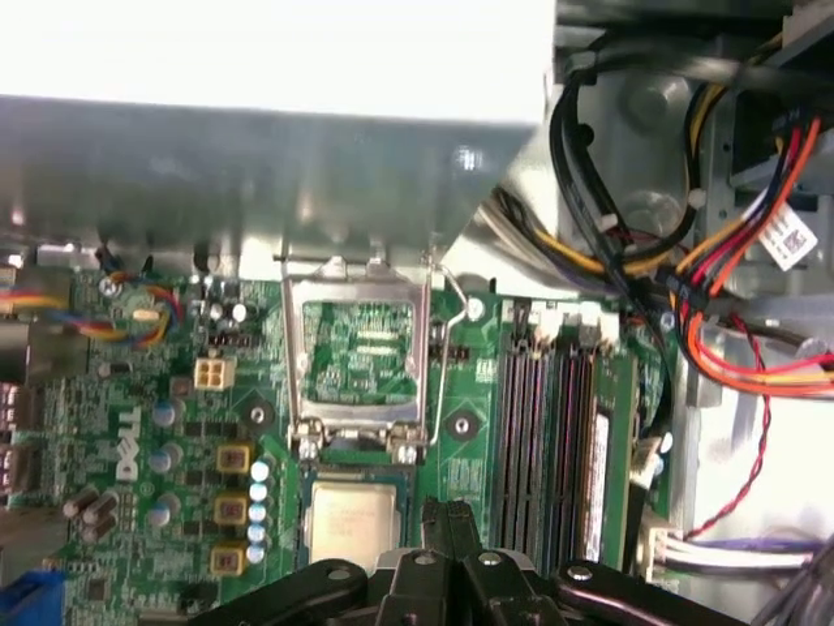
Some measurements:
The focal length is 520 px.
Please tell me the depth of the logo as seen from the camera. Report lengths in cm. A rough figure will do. 19
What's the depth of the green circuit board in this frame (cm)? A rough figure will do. 19
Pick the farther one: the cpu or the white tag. cpu
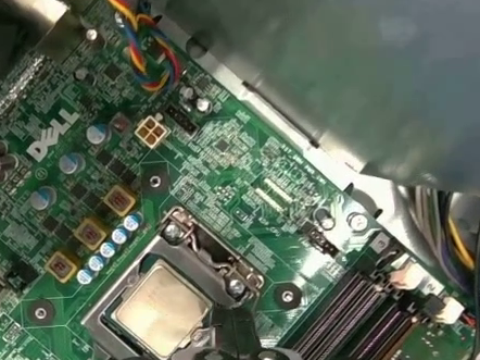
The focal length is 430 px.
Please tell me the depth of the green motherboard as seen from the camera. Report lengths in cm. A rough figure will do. 19
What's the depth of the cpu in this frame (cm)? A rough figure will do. 18
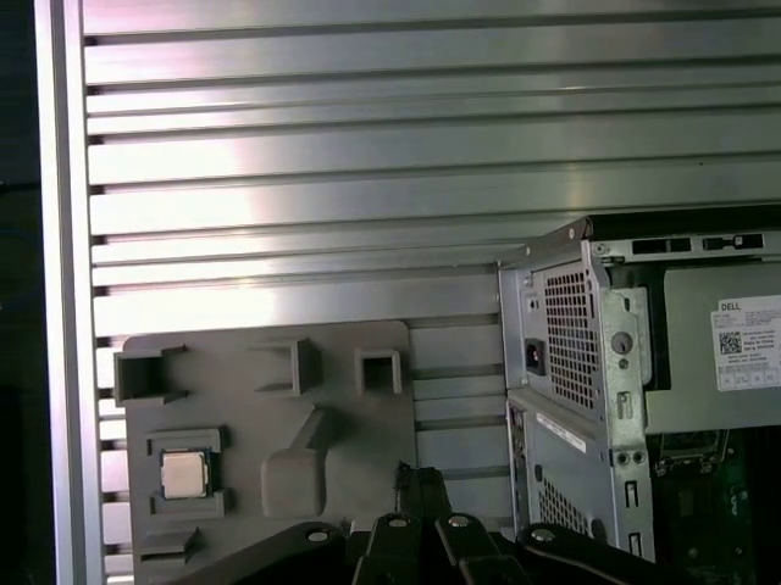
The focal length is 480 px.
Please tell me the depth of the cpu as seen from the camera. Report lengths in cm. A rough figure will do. 35
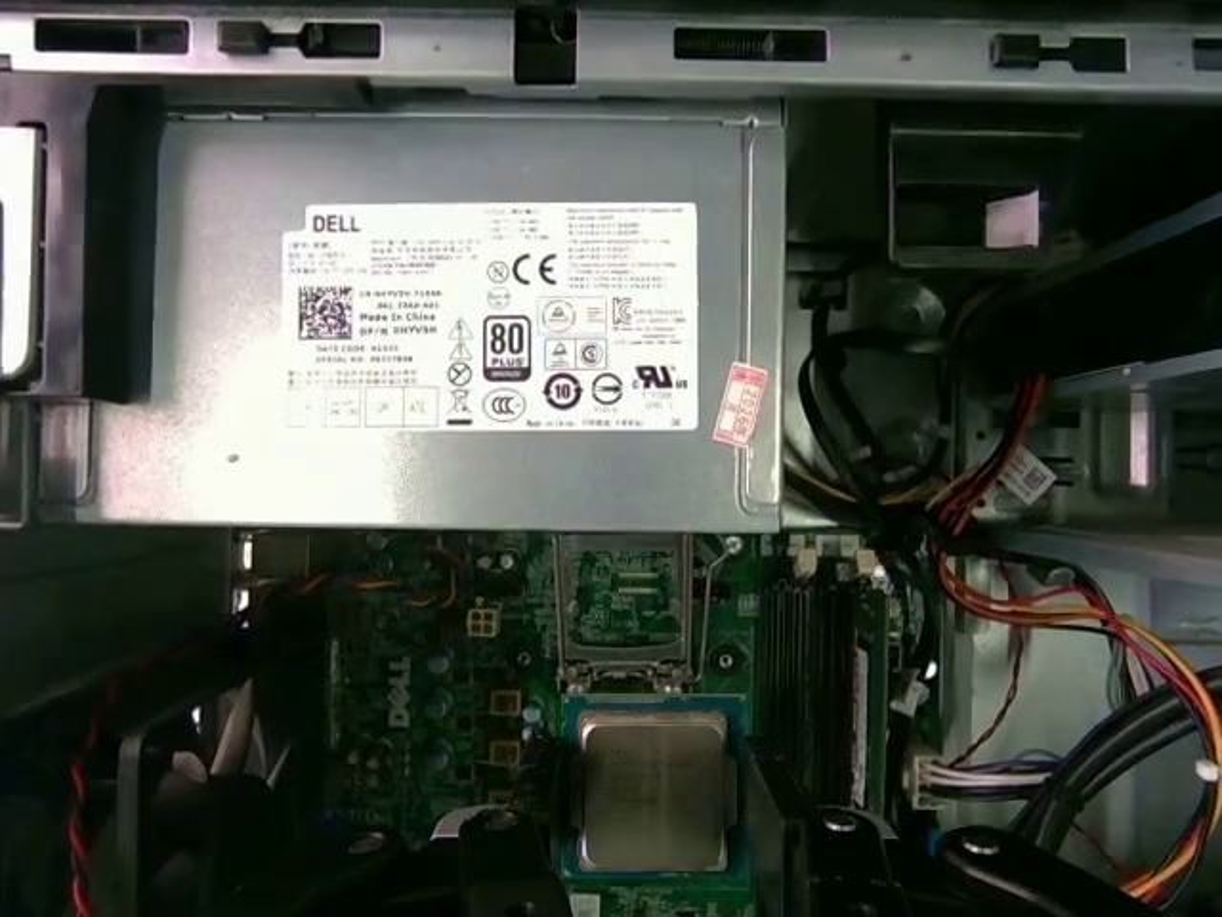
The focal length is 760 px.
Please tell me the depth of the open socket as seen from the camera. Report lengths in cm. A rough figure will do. 28
